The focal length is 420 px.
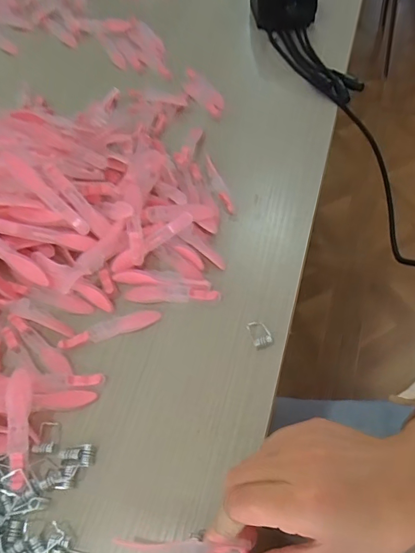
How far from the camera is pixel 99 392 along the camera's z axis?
31.3 cm

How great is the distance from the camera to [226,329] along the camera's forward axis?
33.2 cm

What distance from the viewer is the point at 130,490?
0.884 feet

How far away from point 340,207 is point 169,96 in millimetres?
908

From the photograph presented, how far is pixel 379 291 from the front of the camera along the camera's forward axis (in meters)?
1.16

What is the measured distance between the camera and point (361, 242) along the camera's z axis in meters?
1.25

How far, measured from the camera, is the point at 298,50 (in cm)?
54.2

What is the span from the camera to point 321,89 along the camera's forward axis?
49.5 cm

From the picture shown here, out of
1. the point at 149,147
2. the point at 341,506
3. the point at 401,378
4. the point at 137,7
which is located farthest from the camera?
the point at 401,378

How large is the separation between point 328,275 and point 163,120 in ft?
2.82

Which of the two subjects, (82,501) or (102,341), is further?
(102,341)

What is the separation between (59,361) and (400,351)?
3.143ft

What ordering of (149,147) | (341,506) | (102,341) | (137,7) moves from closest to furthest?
(341,506), (102,341), (149,147), (137,7)

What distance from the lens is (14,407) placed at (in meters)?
0.29

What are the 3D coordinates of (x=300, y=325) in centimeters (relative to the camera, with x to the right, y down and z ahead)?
(26.9, 14.5, 116.7)

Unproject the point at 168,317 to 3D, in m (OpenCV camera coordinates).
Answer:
(-0.030, 0.036, 0.344)

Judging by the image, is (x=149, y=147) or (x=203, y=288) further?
(x=149, y=147)

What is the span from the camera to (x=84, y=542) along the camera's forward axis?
0.25m

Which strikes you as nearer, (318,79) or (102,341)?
(102,341)

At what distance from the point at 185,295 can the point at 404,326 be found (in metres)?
0.91

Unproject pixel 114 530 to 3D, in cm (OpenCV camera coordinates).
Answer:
(-6.0, 16.4, 25.5)

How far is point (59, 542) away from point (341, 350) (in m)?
0.97
